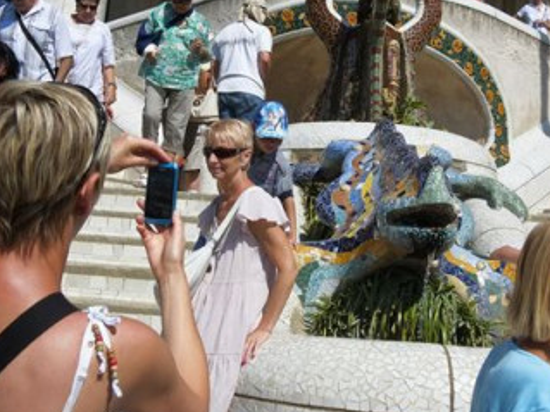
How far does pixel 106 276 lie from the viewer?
543 cm

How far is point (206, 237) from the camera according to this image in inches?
135

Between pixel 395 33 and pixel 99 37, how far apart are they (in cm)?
253

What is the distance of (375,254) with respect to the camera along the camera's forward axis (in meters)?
3.78

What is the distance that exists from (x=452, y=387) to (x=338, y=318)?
1055 millimetres

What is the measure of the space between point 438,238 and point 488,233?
1317mm

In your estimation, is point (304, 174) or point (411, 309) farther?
point (304, 174)

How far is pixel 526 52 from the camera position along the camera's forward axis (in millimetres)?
11843

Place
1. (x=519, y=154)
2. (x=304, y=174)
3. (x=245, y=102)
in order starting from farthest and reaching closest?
(x=519, y=154) → (x=245, y=102) → (x=304, y=174)

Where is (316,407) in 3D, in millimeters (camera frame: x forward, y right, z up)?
(2853, 137, -666)

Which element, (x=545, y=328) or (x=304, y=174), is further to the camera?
(x=304, y=174)

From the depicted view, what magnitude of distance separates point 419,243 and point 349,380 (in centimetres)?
86

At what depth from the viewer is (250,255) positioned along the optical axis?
3.23 meters

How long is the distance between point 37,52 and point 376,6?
9.07 ft

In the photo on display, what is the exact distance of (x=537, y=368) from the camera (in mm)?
1711

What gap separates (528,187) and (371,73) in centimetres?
387

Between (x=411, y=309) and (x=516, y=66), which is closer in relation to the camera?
(x=411, y=309)

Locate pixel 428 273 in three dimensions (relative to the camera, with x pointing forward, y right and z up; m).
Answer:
(3.73, 0.67, -0.29)

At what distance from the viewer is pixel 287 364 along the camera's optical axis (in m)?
2.99

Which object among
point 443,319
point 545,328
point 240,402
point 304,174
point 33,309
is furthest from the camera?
point 304,174

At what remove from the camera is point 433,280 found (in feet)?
12.3

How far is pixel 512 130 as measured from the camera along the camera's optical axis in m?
11.6

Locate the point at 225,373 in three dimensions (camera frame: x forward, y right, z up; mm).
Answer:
(3063, -177, -593)
